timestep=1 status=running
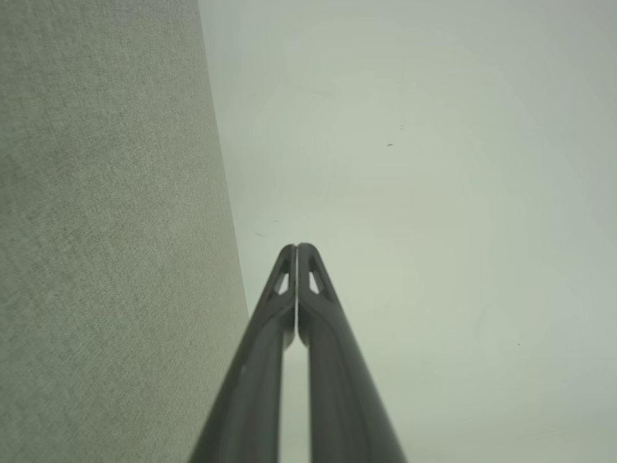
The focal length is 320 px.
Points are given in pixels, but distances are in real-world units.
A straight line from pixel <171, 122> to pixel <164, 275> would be fourteen centimetres long.
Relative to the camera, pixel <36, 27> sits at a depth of fourteen centimetres.
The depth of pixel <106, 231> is nineteen centimetres.
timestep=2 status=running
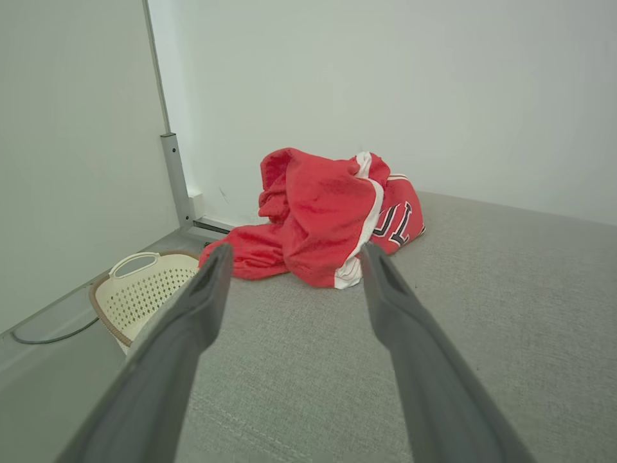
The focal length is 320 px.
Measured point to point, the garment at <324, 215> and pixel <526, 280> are twenty-two centimetres apart.
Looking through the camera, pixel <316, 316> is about twenty-nine centimetres away.
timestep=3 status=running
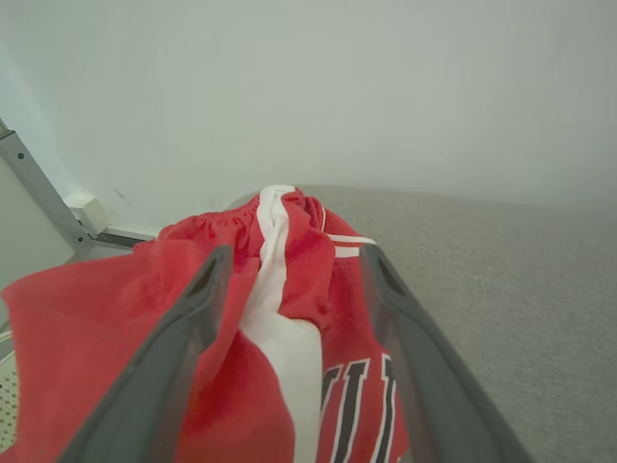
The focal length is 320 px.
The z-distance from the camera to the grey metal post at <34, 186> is sixty-one centimetres.
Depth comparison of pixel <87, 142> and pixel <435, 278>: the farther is pixel <87, 142>.
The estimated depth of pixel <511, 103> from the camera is thirty-nine centimetres.
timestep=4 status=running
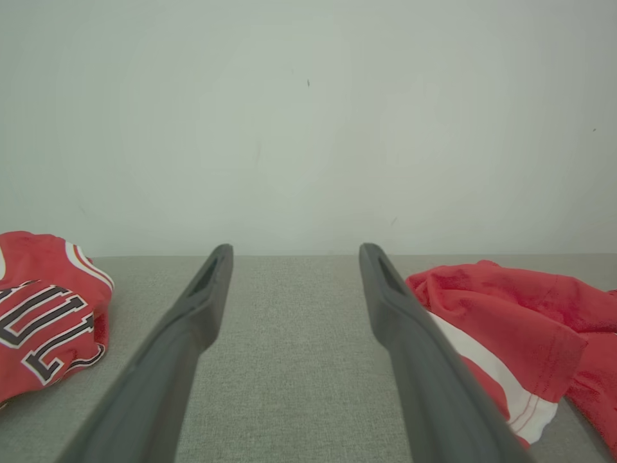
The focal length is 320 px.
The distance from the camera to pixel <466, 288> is twenty-nine centimetres.
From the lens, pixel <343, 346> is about twenty-eight centimetres away.
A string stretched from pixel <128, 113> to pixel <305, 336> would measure forty-eight centimetres.
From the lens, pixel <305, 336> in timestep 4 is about twenty-nine centimetres away.
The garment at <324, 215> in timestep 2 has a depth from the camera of thirty-three centimetres.
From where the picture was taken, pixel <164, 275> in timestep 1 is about twenty-six centimetres away.
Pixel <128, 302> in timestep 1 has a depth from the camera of twenty-one centimetres.
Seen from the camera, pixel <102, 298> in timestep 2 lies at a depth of sixty-five centimetres.
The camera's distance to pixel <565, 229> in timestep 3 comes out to twenty-eight centimetres.
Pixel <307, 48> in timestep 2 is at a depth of seventy-two centimetres.
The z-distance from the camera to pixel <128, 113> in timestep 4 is fifty-one centimetres.
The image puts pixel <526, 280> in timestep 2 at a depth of thirty-one centimetres.
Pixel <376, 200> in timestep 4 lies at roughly sixty-two centimetres from the camera.
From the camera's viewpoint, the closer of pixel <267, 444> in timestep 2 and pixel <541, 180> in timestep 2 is pixel <267, 444> in timestep 2.
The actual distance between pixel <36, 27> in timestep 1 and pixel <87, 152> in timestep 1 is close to six centimetres.
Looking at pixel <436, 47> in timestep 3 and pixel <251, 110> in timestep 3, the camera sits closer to pixel <436, 47> in timestep 3.
